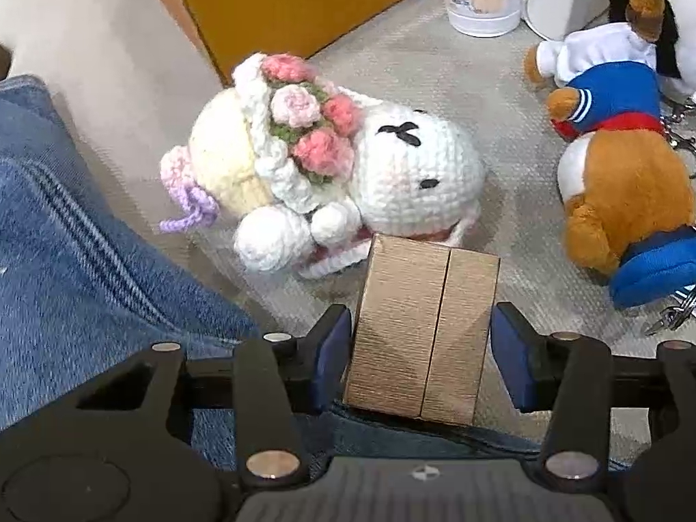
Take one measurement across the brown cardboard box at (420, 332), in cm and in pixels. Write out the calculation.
Actual size ≈ 5.1 cm
Endpoints: (407, 417), (435, 244)
Size in pixels = sqrt((435 - 407)^2 + (417 - 244)^2) = 175 px
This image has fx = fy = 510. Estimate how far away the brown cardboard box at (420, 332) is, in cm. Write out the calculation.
Depth = focal length * actual size / size in pixels = 510 * 5.1 / 175 = 14.9 cm
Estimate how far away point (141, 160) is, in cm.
26.1
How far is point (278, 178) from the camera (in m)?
0.16
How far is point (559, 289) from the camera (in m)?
0.22
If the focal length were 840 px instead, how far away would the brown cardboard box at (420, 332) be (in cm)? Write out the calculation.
Depth = focal length * actual size / size in pixels = 840 * 5.1 / 175 = 24.5 cm
